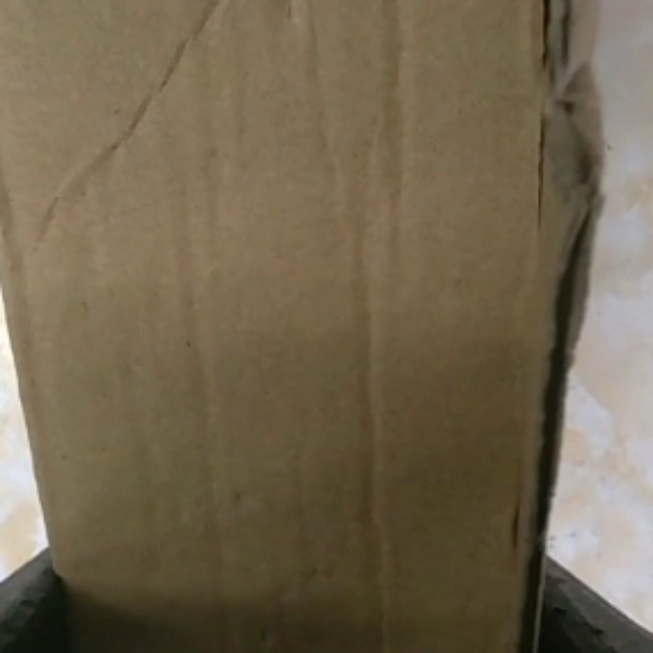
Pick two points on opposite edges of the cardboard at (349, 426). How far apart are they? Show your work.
True span ≈ 6.1 cm
Edge pixels: (28, 426), (555, 426)
Apparent span = 555 - 28 = 527 px
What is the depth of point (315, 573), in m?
0.120
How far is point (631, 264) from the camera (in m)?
0.297
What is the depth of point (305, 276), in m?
0.106
